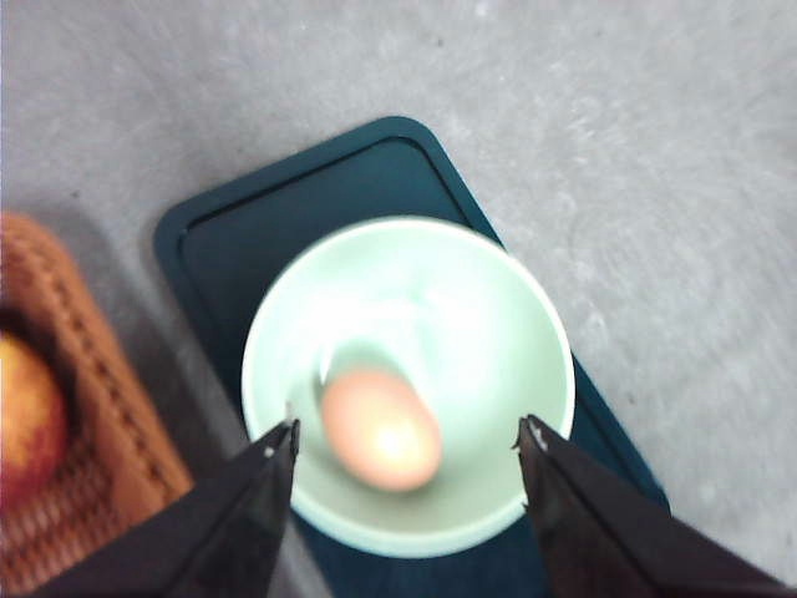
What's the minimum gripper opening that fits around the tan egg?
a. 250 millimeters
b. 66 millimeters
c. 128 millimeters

b. 66 millimeters

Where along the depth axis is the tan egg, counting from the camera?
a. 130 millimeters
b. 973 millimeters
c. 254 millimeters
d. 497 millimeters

c. 254 millimeters

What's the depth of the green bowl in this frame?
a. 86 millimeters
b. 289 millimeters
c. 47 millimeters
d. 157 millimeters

b. 289 millimeters

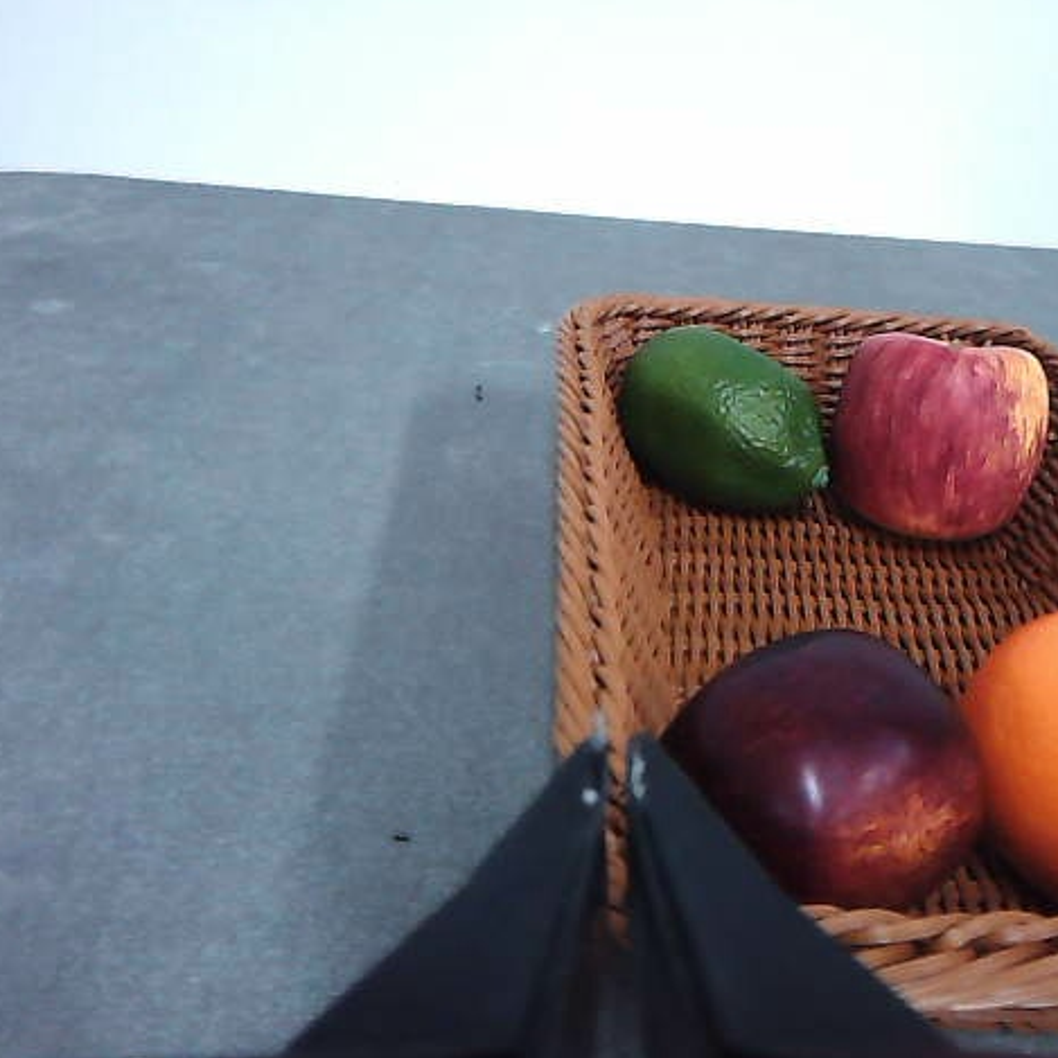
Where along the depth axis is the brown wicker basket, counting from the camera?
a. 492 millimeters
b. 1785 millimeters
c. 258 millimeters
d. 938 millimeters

c. 258 millimeters

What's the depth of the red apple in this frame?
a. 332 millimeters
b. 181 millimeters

a. 332 millimeters

